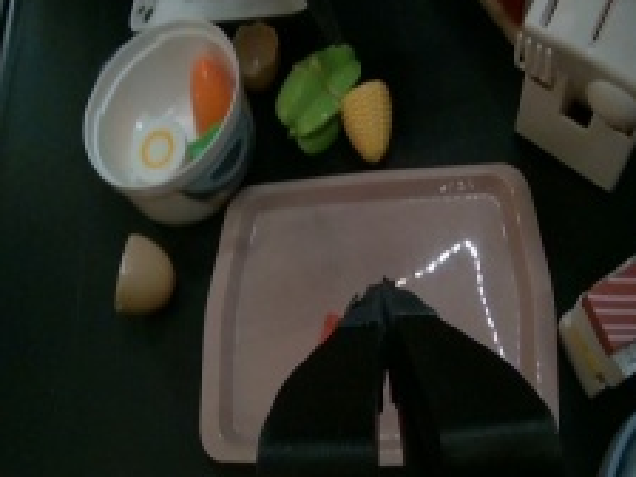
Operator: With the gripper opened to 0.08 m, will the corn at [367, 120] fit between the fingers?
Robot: yes
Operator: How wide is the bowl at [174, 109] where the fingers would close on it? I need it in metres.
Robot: about 0.112 m
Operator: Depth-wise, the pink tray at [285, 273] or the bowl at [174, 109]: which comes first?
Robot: the pink tray
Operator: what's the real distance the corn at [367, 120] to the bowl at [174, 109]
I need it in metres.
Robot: about 0.160 m
